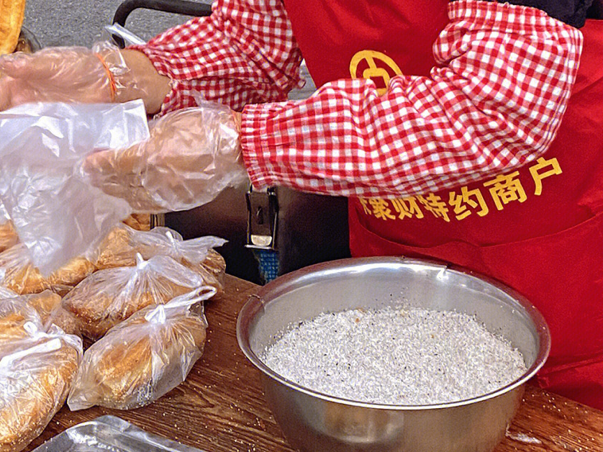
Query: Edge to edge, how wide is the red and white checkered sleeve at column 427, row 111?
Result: about 0.16 m
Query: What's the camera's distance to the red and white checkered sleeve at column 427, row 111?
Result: about 1.50 m
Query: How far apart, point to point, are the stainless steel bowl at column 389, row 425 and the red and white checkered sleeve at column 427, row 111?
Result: about 0.28 m
